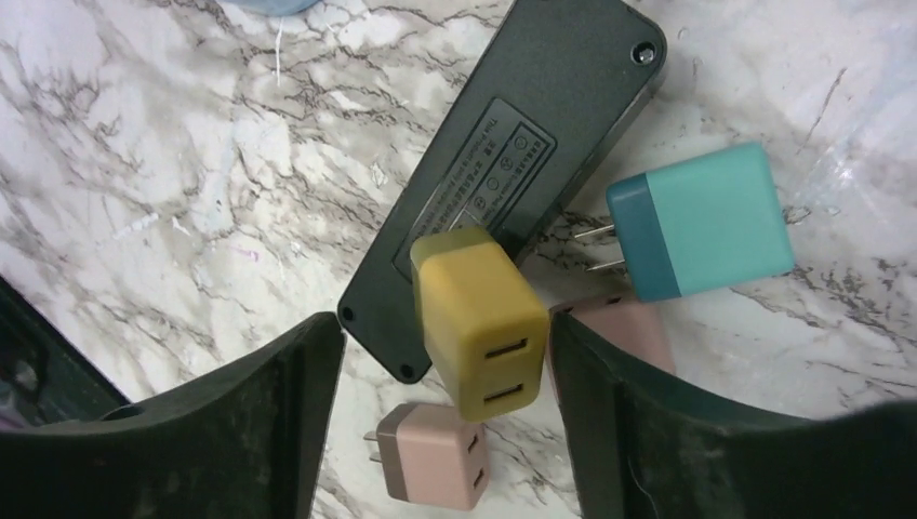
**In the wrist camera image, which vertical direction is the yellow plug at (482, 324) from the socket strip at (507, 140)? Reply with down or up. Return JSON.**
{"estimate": "down"}

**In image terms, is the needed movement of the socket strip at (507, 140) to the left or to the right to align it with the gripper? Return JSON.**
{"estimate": "left"}

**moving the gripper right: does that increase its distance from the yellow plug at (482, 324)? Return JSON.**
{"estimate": false}

